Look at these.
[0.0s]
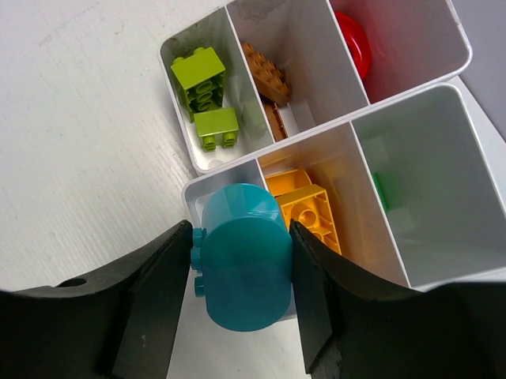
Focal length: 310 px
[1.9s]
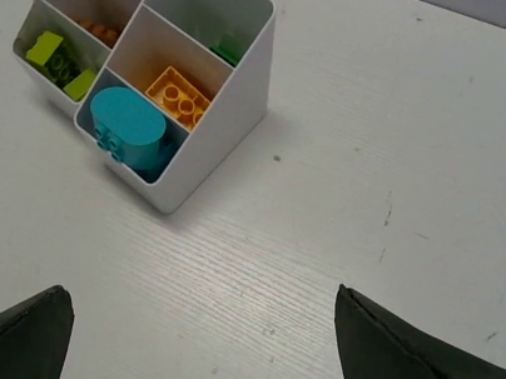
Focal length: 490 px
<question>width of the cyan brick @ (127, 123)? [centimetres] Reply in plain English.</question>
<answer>Side to side, the width of the cyan brick @ (127, 123) is about 5.3 cm.</answer>
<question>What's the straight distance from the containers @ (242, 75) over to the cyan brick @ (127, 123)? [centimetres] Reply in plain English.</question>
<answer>The containers @ (242, 75) and the cyan brick @ (127, 123) sit about 9.2 cm from each other.</answer>
